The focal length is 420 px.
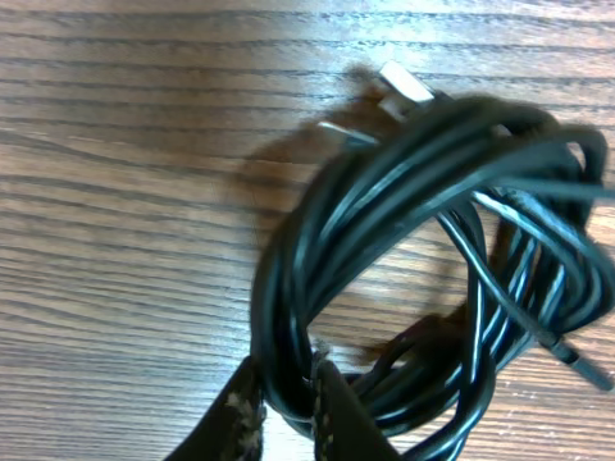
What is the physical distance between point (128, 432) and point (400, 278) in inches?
4.56

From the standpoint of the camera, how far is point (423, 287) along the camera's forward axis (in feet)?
0.47

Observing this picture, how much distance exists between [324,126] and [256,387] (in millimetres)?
74

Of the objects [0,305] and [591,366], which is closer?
[0,305]

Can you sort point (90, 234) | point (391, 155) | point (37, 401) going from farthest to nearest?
point (37, 401) > point (90, 234) > point (391, 155)

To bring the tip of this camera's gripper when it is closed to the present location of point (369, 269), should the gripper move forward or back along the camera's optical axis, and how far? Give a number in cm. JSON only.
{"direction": "forward", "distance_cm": 4.2}

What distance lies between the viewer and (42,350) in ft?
0.45

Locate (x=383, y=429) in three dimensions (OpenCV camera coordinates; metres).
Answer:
(0.026, 0.067, 0.141)

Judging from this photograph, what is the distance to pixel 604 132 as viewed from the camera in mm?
128

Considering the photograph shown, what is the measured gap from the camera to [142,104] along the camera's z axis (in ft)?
0.37

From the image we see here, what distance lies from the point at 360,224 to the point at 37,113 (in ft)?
0.30

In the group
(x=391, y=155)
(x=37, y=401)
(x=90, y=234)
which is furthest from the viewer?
(x=37, y=401)

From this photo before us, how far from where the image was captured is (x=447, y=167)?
10.2 centimetres

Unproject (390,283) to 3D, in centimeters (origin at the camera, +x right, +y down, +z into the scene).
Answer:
(2.8, 1.8, 14.0)

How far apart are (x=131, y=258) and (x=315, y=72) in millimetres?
79

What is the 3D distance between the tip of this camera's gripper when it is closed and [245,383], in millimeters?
20

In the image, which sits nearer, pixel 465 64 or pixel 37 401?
pixel 465 64

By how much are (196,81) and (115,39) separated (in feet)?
0.07

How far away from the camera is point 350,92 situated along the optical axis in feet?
0.38

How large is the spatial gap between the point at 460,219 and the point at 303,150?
0.167 ft

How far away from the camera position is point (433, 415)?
0.14 m

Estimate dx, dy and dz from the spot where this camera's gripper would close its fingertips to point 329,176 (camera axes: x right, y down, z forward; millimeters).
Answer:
(10, -48, 13)

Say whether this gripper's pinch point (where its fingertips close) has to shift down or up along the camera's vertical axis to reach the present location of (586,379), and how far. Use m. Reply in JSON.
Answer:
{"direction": "down", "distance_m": 0.024}

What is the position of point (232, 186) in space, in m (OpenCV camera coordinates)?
(-0.022, -0.013, 0.123)

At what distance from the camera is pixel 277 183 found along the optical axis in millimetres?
124

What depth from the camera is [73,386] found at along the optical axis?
144mm

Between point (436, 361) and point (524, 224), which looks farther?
point (436, 361)
